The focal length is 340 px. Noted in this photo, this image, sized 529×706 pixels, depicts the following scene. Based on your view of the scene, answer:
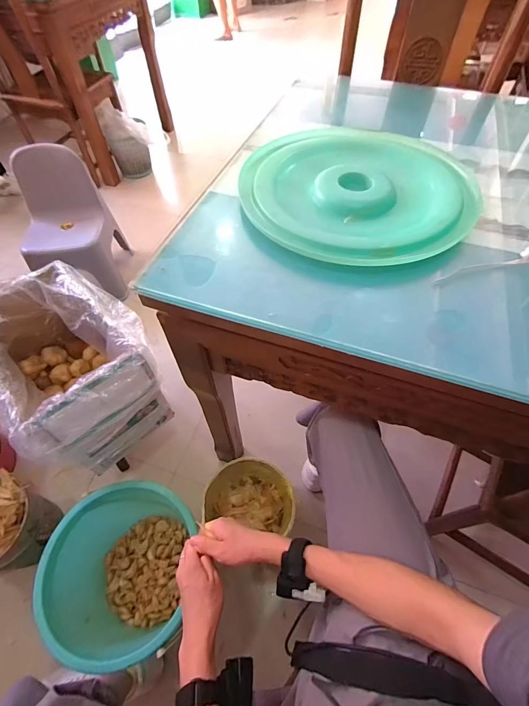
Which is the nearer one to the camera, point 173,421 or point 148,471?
point 148,471

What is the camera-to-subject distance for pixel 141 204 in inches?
81.26

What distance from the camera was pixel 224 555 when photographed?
50.4 centimetres

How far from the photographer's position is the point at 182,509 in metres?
0.754

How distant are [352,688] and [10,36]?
7.609 ft

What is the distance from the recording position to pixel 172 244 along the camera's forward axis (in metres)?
0.490

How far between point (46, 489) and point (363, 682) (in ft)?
3.380

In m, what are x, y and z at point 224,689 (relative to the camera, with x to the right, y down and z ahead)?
(-0.049, 0.412, 0.415)

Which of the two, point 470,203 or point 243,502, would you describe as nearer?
point 470,203

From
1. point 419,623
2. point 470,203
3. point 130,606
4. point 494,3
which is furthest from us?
point 494,3

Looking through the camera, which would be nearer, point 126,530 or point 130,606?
point 130,606

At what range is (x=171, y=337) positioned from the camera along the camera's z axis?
1.745 feet

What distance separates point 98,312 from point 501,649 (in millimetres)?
797

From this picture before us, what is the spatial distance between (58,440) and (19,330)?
343mm

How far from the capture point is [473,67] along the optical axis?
1749mm

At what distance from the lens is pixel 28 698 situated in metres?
0.533

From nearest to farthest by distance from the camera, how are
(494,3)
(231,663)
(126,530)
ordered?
(231,663), (126,530), (494,3)

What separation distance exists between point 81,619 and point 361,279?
0.908 meters

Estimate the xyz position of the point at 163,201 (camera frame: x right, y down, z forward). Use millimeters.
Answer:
(-642, -962, 2151)

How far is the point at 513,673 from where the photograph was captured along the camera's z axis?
0.825 feet

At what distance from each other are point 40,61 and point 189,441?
1.740 metres

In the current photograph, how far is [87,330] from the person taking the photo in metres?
0.784

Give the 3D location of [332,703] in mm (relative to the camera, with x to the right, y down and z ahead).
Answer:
(80, 411, 398)
